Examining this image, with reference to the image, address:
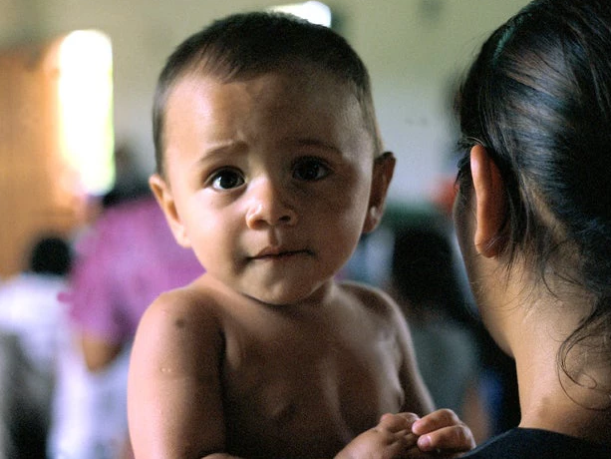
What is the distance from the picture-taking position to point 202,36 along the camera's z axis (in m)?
0.57

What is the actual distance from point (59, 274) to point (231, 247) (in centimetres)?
26

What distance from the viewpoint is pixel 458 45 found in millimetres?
742

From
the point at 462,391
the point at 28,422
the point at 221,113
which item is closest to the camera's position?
the point at 221,113

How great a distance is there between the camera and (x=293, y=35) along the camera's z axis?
21.8 inches

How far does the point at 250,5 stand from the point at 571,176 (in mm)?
293

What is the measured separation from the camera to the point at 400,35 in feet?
2.45

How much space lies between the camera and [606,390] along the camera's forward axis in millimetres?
504

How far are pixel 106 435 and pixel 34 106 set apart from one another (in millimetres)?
419

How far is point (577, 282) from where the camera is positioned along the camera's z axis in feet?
1.66

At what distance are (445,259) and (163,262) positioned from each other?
1.19 ft

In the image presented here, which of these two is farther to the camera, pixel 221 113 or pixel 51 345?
pixel 51 345

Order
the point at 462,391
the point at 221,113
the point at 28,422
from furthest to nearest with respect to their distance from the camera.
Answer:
the point at 462,391 → the point at 28,422 → the point at 221,113

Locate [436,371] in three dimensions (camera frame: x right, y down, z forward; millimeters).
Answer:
(157, 172, 932)

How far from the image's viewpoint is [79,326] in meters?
0.84

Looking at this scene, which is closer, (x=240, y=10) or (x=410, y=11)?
(x=240, y=10)

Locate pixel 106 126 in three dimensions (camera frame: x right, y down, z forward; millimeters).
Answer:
(-167, -86, 633)

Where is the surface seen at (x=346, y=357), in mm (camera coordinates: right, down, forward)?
(31, 99, 591)

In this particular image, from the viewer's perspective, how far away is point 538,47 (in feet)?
1.62

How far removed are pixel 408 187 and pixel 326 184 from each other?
32 cm

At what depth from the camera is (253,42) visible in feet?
1.78

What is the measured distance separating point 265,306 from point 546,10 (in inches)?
11.0

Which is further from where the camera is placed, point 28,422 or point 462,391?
point 462,391
